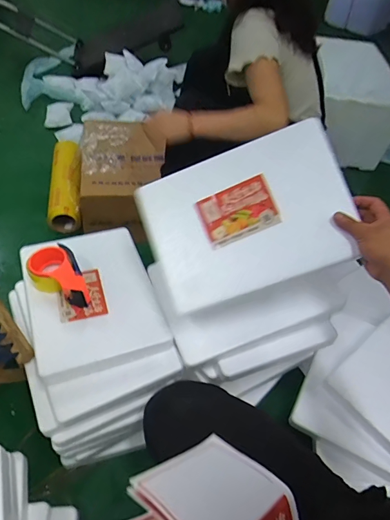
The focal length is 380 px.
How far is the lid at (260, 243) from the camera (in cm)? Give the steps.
Edge pixels: (153, 255), (346, 183)
Actual span ≈ 36.5 cm
Span in pixels = √((346 − 153)² + (255 − 183)²) = 206 px
Distance = focal length × actual span ÷ span in pixels = 380 × 36.5 ÷ 206 = 67.3 cm
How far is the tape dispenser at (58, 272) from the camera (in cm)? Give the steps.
Edge pixels: (47, 246), (84, 308)
Actual span ≈ 14.8 cm
Span in pixels = √((84 − 47)² + (308 − 246)²) = 72 px
Distance = focal length × actual span ÷ span in pixels = 380 × 14.8 ÷ 72 = 78.1 cm
